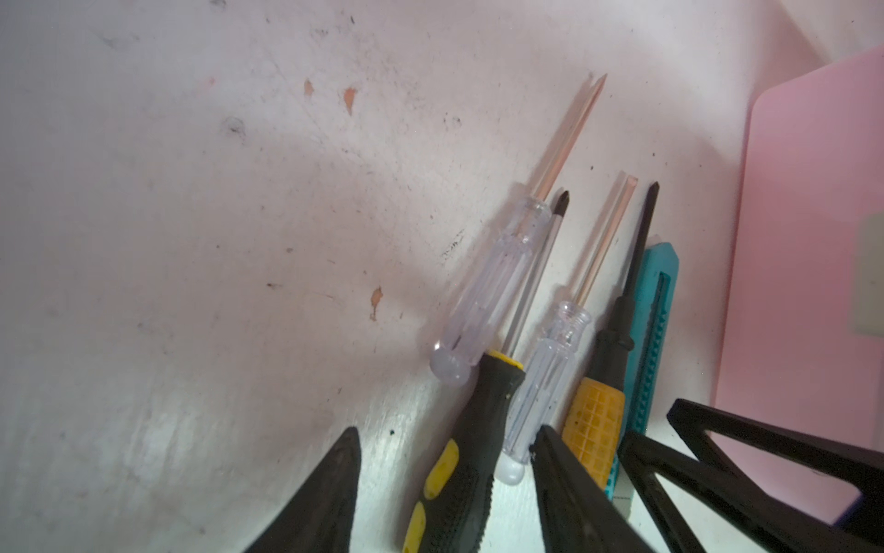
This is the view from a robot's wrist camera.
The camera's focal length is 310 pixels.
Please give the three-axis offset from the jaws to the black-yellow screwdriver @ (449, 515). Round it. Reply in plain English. Your fingertips get to the black-yellow screwdriver @ (449, 515) if you move the hand 0 centimetres right, 3 centimetres down and 0 centimetres back.
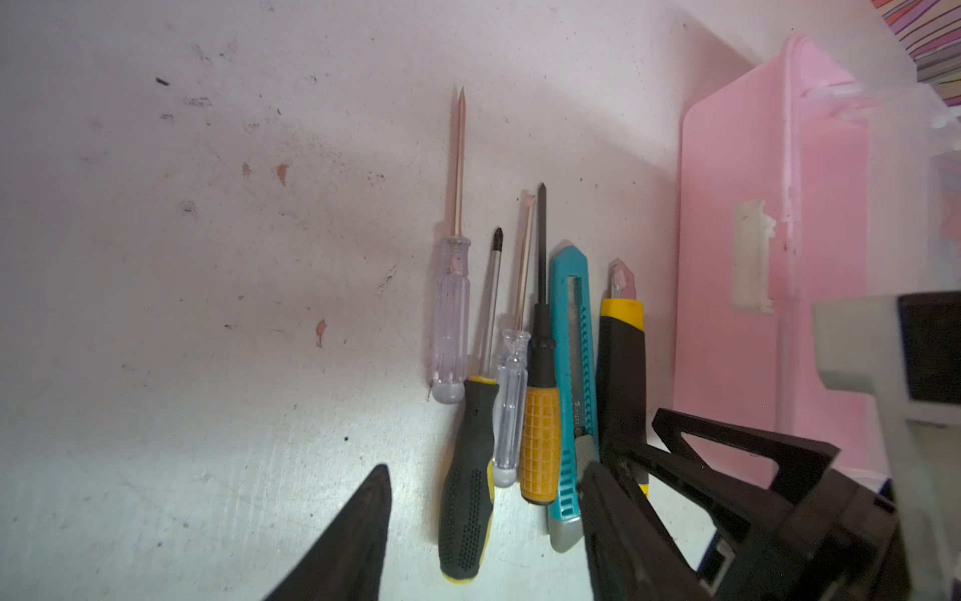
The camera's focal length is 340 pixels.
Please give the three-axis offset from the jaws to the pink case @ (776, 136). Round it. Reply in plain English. Your fingertips get to the pink case @ (776, 136) if you move the hand 17 centimetres right, 8 centimetres up and 15 centimetres forward.
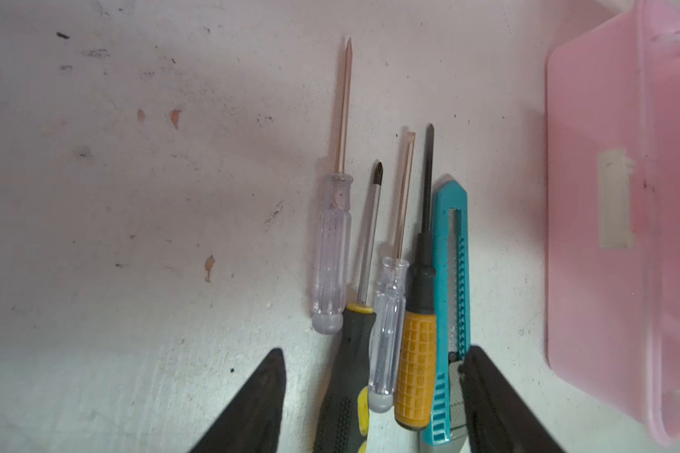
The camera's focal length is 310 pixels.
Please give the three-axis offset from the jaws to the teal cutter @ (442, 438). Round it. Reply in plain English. Your fingertips get to the teal cutter @ (442, 438) if you move the hand 4 centimetres right, 11 centimetres down and 4 centimetres forward.
